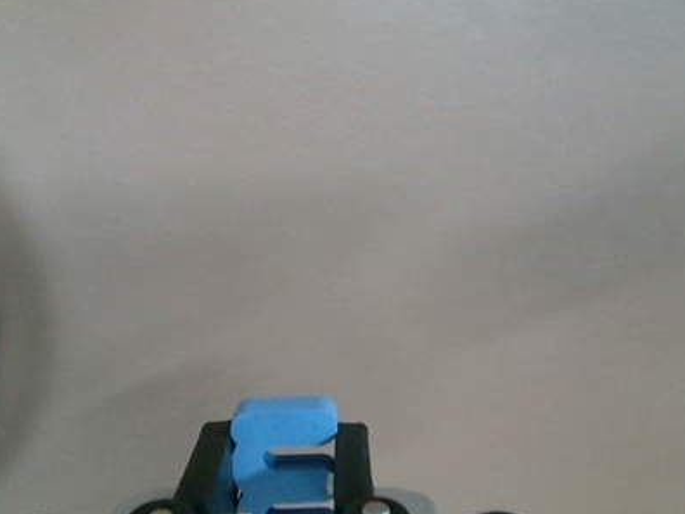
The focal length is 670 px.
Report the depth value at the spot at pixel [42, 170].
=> 24.2 cm.
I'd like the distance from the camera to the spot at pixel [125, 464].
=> 27.0 cm.
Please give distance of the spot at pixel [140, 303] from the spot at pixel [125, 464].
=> 6.7 cm.
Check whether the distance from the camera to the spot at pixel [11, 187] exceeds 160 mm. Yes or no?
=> Yes.
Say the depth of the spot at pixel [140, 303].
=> 25.5 cm.
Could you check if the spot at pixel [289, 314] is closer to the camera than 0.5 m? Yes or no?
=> Yes.
